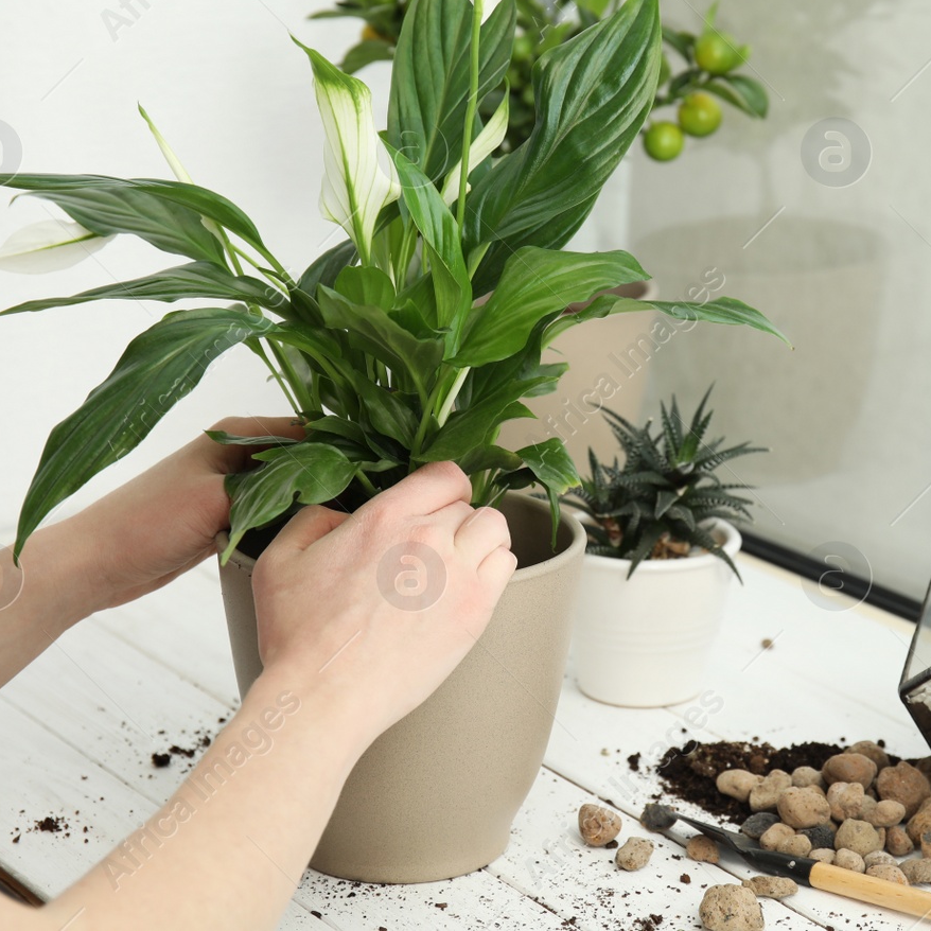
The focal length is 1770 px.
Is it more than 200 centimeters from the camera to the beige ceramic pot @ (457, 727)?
No.
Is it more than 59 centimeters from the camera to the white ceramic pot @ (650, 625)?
Yes.
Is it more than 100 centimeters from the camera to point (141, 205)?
No.
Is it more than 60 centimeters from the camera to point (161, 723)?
Yes.
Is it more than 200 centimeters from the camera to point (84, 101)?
No.
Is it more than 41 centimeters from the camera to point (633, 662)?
Yes.
